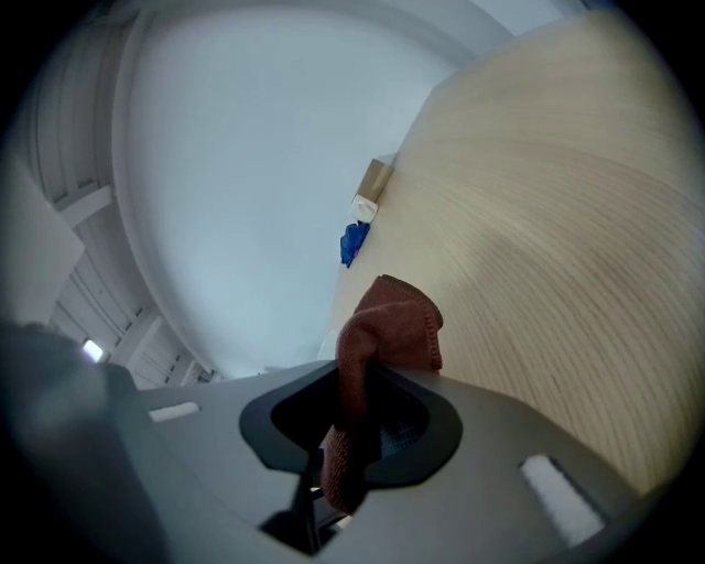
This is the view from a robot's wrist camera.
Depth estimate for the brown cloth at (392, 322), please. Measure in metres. 0.094 metres
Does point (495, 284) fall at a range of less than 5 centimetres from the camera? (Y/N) N
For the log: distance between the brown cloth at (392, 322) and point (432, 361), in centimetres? 4.0 centimetres
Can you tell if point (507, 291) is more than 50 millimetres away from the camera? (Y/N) Y
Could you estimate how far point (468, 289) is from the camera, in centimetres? 13.6 centimetres
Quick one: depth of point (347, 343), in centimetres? 9.2 centimetres
